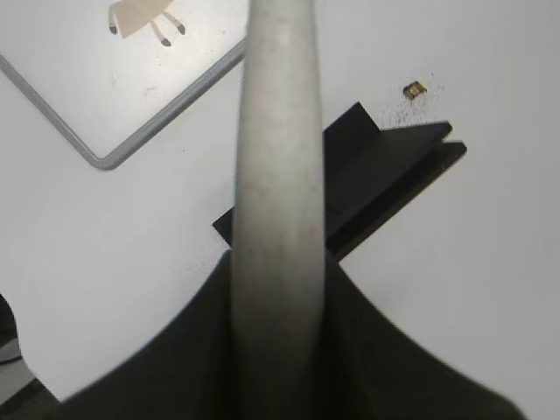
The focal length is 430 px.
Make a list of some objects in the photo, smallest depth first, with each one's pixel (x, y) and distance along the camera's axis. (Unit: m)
- black plastic stand: [371, 173], 0.266 m
- whiteboard with gray frame: [108, 75], 0.329 m
- small brown chip: [412, 91], 0.352 m

